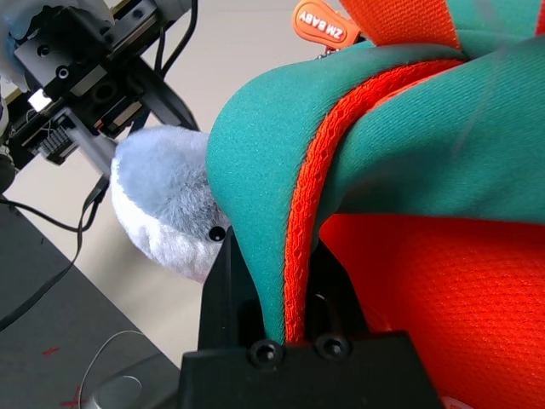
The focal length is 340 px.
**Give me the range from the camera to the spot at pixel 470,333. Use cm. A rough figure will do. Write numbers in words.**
Twelve centimetres

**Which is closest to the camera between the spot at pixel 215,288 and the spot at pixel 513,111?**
The spot at pixel 513,111

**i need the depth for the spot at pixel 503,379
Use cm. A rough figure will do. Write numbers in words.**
Twelve centimetres

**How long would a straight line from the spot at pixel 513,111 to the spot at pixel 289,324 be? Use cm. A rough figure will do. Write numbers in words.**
Six centimetres

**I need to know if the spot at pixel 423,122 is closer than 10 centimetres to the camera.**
Yes

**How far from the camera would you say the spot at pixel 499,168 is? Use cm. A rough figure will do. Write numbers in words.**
Seven centimetres

